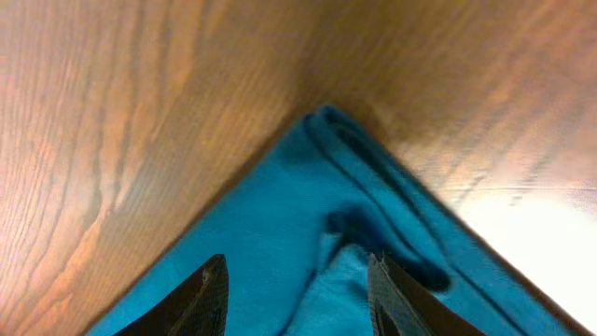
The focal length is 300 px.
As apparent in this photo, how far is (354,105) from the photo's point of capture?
0.138 metres

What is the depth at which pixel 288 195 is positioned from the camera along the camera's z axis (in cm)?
15.9

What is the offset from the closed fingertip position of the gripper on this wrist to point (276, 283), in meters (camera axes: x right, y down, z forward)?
(-0.011, 0.034, 0.085)

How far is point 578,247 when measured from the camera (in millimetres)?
118

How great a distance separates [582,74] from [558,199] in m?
0.046

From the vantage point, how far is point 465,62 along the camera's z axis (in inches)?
4.58

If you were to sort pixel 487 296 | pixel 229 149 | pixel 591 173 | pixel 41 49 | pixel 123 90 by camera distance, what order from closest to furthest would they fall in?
pixel 591 173 → pixel 487 296 → pixel 229 149 → pixel 123 90 → pixel 41 49

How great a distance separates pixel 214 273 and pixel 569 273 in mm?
139

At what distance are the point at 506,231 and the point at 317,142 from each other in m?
0.089

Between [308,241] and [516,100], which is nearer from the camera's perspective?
[516,100]

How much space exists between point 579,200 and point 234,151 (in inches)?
6.10

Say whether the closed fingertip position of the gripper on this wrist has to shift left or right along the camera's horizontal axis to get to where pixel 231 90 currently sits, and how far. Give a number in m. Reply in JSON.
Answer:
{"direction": "left", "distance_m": 0.034}

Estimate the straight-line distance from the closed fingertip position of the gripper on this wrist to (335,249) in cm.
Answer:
6.3

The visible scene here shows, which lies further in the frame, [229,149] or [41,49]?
[41,49]

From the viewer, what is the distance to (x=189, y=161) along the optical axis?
186 millimetres

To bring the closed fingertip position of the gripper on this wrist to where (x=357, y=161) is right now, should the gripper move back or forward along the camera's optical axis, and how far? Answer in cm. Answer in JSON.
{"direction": "forward", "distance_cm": 4.3}

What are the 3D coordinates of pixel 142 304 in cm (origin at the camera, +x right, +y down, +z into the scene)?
(-12.7, 11.5, 24.9)

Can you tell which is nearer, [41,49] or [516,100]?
[516,100]

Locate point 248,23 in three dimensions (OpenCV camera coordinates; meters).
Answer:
(-0.023, -0.070, 0.148)

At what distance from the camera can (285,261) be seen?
0.565 ft

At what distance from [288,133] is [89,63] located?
0.151 meters

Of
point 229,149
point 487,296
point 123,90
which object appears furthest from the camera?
point 123,90

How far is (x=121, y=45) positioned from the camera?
18.4cm

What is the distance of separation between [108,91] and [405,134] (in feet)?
0.617

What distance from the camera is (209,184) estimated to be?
18.5 centimetres

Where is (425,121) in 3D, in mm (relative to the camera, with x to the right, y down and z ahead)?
(55, -19, 128)

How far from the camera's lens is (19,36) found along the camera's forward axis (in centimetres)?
22.2
